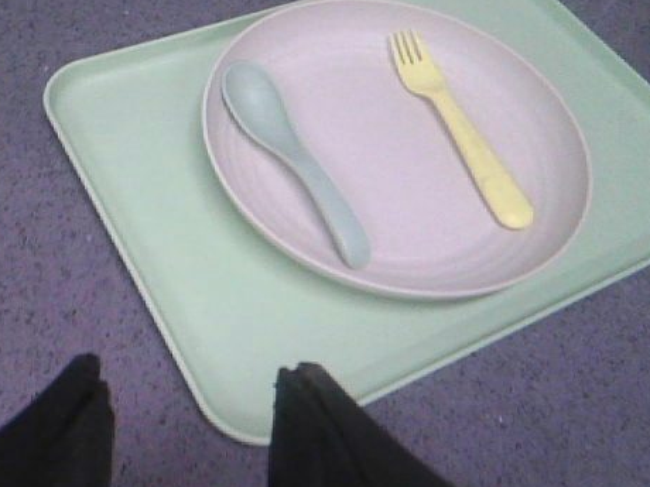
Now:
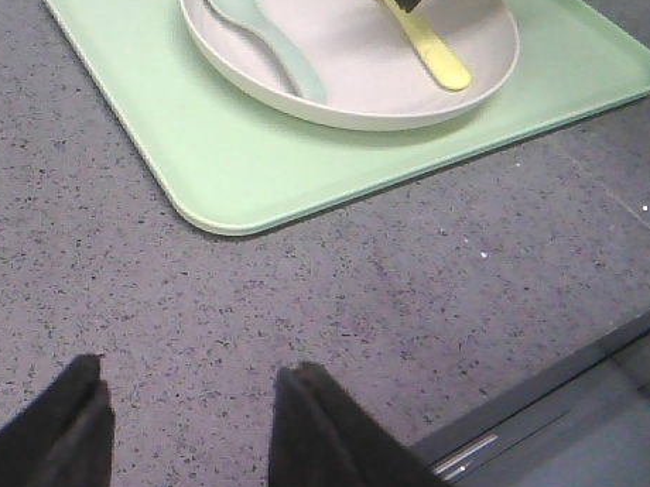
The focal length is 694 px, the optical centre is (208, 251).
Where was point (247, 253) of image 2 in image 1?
hidden
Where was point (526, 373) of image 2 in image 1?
out of view
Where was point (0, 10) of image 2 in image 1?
out of view
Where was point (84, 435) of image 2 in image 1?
on the gripper
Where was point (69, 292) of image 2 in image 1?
out of view
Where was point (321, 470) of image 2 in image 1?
on the gripper
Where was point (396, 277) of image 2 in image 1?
out of view
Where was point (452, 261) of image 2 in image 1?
[514, 466]
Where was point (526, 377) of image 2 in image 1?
out of view
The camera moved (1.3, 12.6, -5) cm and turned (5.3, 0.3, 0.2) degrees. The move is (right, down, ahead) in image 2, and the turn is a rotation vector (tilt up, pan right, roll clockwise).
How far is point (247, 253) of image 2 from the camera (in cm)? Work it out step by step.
Match in image 1: hidden, so can't triangulate
Estimated depth ≈ 36.2 cm
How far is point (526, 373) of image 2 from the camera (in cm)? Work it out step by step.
Match in image 1: out of view, so can't triangulate
Estimated depth ≈ 33.5 cm
